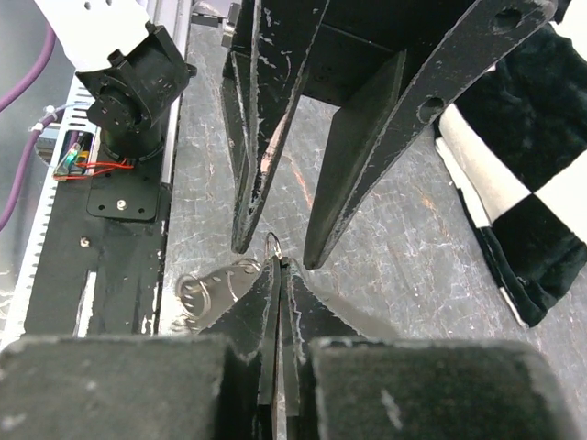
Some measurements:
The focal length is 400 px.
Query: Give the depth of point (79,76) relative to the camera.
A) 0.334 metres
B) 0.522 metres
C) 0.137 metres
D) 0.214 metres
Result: A)
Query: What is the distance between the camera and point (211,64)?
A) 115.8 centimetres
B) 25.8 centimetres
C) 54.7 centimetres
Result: C)
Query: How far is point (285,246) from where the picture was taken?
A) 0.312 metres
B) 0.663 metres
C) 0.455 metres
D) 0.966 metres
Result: C)
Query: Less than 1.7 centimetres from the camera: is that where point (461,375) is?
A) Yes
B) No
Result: B)
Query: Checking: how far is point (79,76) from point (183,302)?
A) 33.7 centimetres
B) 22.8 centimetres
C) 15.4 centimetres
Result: B)
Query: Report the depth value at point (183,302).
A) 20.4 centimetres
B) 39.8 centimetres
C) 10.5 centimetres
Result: B)
